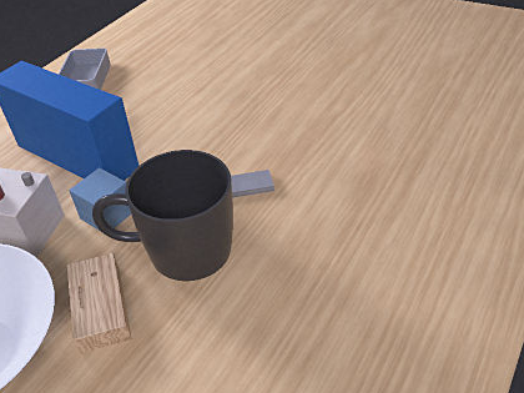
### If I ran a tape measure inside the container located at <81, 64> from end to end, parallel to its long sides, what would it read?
3.4 inches

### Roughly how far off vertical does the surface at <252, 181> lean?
90°

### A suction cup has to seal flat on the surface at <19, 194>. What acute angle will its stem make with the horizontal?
90°

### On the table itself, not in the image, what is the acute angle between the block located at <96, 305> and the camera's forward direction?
17°

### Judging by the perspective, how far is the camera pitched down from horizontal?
43°

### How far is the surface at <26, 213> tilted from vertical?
1°

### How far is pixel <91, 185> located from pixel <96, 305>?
5.4 inches

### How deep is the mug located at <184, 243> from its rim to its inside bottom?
3.3 inches

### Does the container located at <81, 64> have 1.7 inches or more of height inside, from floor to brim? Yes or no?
no

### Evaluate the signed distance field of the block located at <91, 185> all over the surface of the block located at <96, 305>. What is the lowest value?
1.8 inches

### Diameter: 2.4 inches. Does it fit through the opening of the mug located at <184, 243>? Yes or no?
yes

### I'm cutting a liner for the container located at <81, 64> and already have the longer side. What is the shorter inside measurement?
2.1 inches

